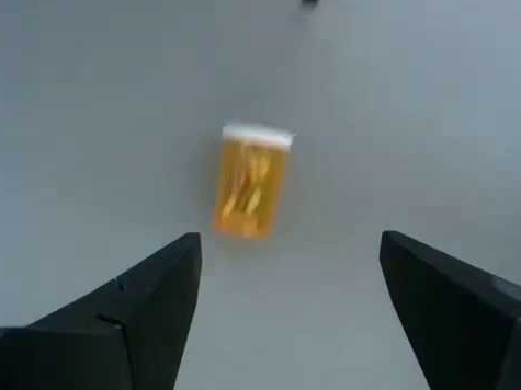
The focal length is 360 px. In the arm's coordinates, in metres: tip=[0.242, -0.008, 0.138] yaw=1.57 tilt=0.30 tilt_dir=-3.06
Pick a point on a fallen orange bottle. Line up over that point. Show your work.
Fallen orange bottle: at (249, 192)
Going straight down, the gripper lands at: (285, 202)
Gap right in the picture ≈ -0.024 m
Gap up in the picture ≈ 0.009 m
Picture right, in the arm's axes = (cos(yaw), sin(yaw)) = (cos(1.57), sin(1.57)) = (0.001, 1.000)
Picture up, in the arm's axes = (-sin(yaw), cos(yaw)) = (-1.000, 0.001)
Move = gap right × picture right + gap up × picture up = -0.024 × (0.001, 1.000) + 0.009 × (-1.000, 0.001) = (-0.009, -0.024) m
New position = tip + move = (0.242, -0.008) + (-0.009, -0.024) = (0.233, -0.032) m
Length of the move = √((-0.009)² + (-0.024)²) = 0.026 m
Lined up to begin with (within 0.02 m)? 0.026 ≥ 0.02, so no
